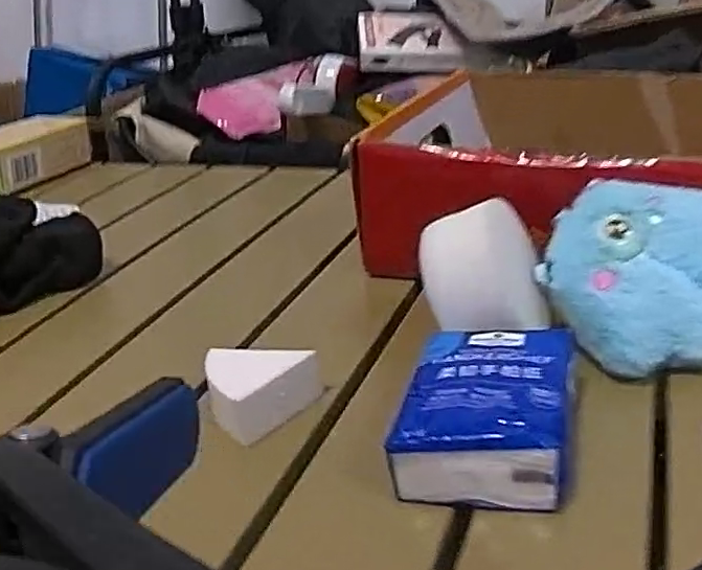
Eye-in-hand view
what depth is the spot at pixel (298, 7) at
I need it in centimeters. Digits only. 101.3
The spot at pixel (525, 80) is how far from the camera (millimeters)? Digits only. 556
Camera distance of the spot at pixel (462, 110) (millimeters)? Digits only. 545
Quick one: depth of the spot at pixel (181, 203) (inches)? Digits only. 22.2
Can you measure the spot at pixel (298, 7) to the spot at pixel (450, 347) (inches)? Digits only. 33.1
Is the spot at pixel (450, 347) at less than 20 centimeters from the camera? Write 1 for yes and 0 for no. 0
